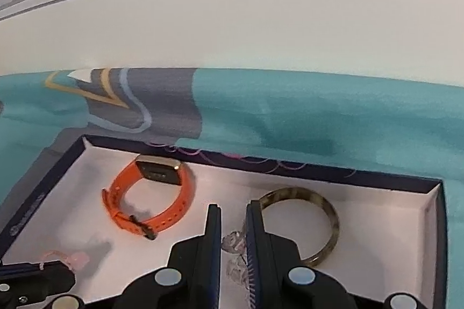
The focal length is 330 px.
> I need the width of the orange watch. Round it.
About 7 centimetres
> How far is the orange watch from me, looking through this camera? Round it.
About 25 centimetres
